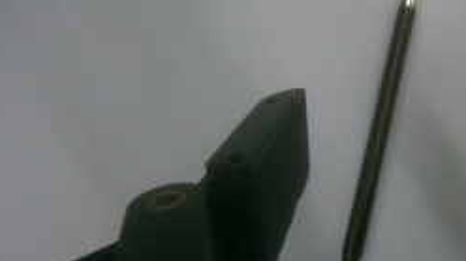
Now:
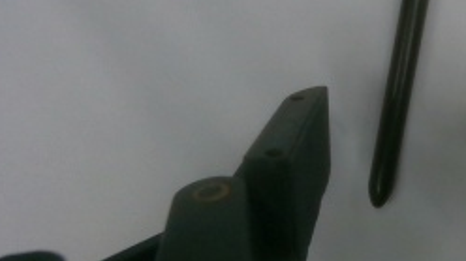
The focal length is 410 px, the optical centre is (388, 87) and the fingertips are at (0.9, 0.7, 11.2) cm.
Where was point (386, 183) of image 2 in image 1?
[356, 250]
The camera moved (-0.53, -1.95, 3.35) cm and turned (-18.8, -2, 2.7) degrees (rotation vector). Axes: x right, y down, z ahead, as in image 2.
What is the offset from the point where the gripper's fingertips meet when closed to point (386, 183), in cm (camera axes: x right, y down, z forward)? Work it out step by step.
In image 1: (356, 250)
Lens distortion: small
Corrected for the turn = (356, 250) rotated by (18.8, 2, -2.7) degrees = (376, 108)
Parallax in y = 108 − 183 = -75 px
Pixels from centre = 108 − 87 = 21 px
Depth = (focal length × move down − pixels from centre × move ahead) / parallax = (410 × (-1.95) − 21 × 3.35) / (-75) = (-799.5 − 70.35) / (-75) = -869.85 / (-75) = 11.6 cm
Right of the camera = (x − centre x) × depth / focal length = (386 − 388) × 11.6 / 410 = -0.1 cm
Down from the camera = (y − centre y) × depth / focal length = (183 − 87) × 11.6 / 410 = 2.7 cm
From the fingertips = (right, down, depth) − fingertips = (-0.1, 2.7, 11.6) − (0.9, 0.7, 11.2) = (-1.0, 2.0, 0.4) cm
Between the fingers? no
